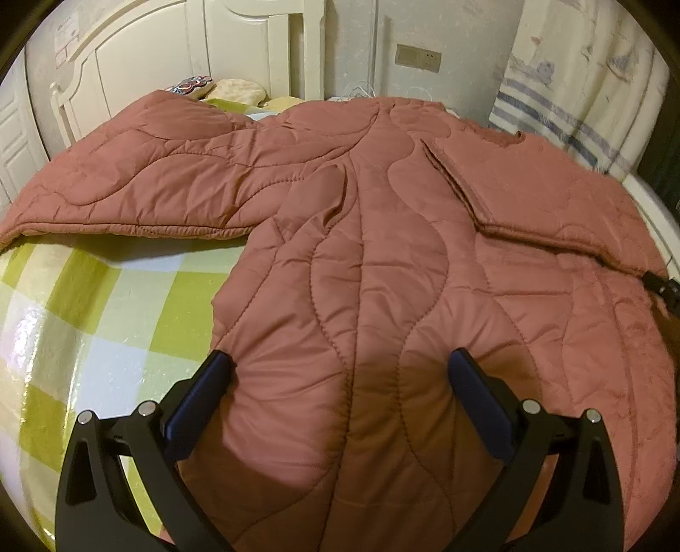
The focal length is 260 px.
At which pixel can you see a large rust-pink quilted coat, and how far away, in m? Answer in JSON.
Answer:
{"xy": [365, 237], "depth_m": 0.137}

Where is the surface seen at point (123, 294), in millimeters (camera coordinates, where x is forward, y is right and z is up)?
(144, -159, -11)

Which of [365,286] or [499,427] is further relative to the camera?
[365,286]

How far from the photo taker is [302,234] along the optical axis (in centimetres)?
13.4

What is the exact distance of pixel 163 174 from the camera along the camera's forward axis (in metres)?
0.142

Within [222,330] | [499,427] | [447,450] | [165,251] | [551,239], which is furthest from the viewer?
[165,251]

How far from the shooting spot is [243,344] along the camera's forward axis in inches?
4.13

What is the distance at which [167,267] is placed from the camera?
159 millimetres

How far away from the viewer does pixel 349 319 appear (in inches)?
4.27

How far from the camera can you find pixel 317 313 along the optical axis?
109 mm

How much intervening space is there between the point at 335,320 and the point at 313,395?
0.106 feet

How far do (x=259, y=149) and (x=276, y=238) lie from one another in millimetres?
91

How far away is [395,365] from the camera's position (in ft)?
0.330

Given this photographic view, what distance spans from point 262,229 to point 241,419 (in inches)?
3.94

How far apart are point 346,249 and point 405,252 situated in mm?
31

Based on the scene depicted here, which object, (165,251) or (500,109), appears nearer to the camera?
(165,251)

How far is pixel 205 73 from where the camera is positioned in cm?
71.2

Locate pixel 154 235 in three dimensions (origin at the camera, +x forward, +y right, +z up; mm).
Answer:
(142, -124, 29)
